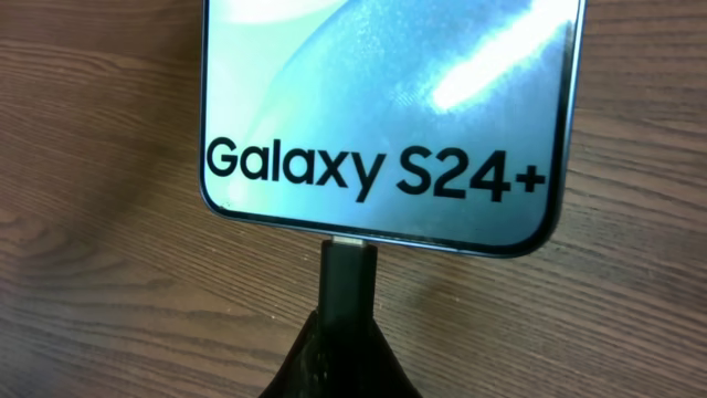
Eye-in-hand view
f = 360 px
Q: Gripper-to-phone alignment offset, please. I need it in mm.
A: 8 mm right and 59 mm up
